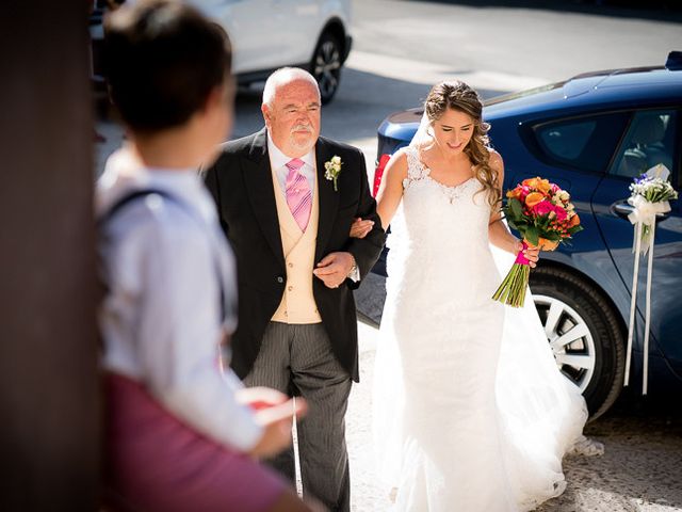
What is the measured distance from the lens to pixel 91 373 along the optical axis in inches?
60.9

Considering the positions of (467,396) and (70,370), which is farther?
(467,396)

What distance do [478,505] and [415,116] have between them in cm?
275

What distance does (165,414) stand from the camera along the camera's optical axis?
173cm

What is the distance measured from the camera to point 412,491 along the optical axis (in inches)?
189

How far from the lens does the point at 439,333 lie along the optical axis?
4887 mm

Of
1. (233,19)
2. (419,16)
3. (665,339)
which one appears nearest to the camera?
(665,339)

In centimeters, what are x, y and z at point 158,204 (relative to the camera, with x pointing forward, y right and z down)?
(170, -29, -8)

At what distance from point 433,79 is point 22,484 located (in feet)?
49.2

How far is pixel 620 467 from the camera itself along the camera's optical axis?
17.6 ft

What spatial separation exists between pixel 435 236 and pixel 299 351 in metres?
0.95

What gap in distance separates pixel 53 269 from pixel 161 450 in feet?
1.31

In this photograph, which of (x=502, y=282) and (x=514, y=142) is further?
(x=514, y=142)

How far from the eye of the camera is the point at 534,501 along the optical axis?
16.3ft

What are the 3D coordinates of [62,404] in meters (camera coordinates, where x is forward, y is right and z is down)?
(1.51, -0.39, 0.21)

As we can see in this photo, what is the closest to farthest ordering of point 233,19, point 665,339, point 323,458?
point 323,458 → point 665,339 → point 233,19

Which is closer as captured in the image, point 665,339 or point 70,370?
point 70,370

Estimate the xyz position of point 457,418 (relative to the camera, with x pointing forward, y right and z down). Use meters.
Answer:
(4.83, 0.52, 0.73)

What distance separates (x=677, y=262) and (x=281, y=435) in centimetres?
404

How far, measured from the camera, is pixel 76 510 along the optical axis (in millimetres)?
1550

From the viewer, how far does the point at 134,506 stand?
1.73 metres

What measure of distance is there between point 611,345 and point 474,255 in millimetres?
1278

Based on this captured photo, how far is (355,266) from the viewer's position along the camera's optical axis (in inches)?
167
